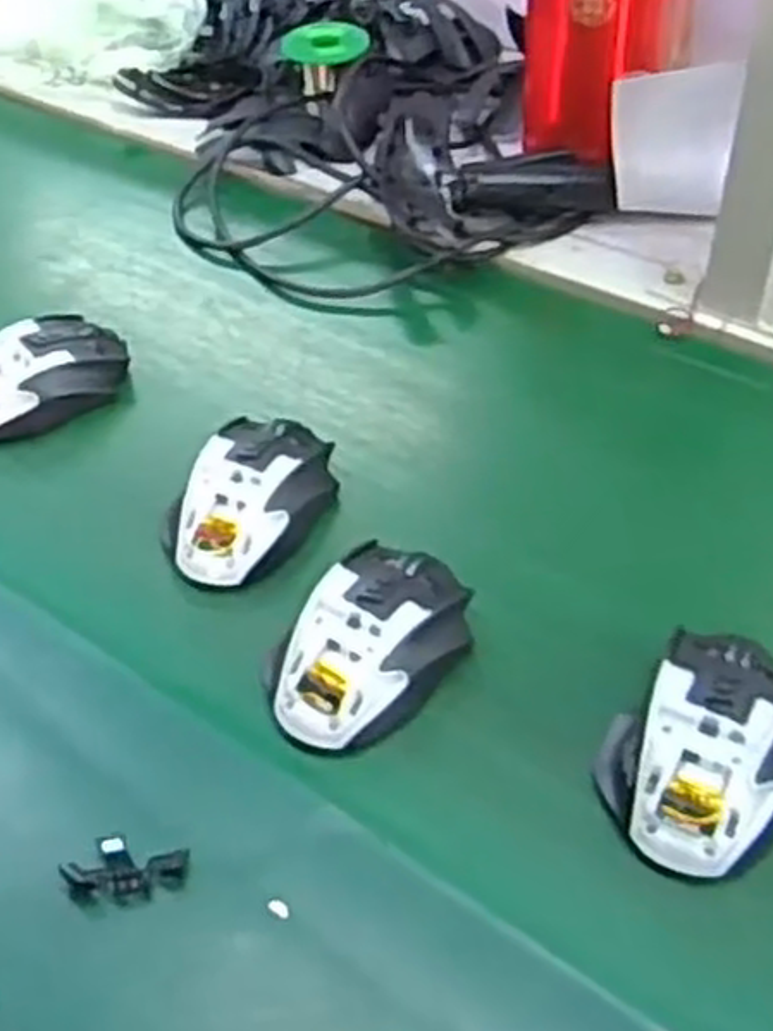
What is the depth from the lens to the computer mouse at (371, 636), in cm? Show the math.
Opposite edges: (441, 561), (286, 740)
Real span across the line of sight ≈ 11.3 cm
Span in pixels = √((441 − 286)² + (740 − 561)²) = 237 px
Focal length ≈ 1190 px
Depth = focal length × real span ÷ span in pixels = 1190 × 11.3 ÷ 237 = 56.7 cm
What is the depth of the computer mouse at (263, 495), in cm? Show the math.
Opposite edges: (241, 417), (240, 590)
Real span across the line of sight ≈ 9.5 cm
Span in pixels = √((241 − 240)² + (590 − 417)²) = 173 px
Depth = focal length × real span ÷ span in pixels = 1190 × 9.5 ÷ 173 = 65.3 cm
